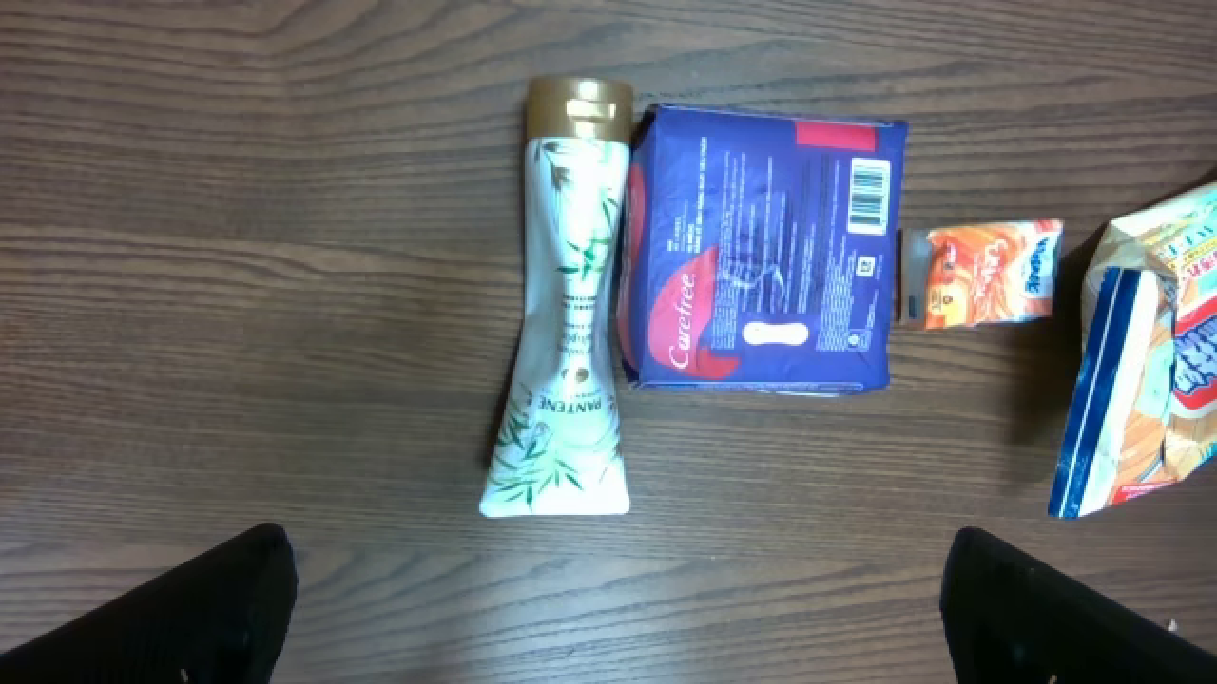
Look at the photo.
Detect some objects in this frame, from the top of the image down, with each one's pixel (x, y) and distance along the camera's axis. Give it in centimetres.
1. purple Carefree package: [759, 251]; 26.7 cm
2. snack bag: [997, 272]; 30.9 cm
3. snack bag: [1141, 417]; 29.2 cm
4. white Pantene tube: [558, 439]; 29.0 cm

